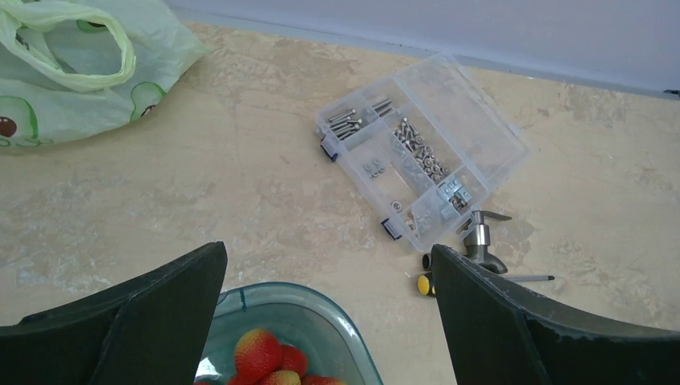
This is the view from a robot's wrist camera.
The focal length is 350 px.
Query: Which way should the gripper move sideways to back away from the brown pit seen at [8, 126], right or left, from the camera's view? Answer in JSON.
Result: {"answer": "right"}
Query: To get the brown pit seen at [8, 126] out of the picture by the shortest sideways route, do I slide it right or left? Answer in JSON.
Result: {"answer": "left"}
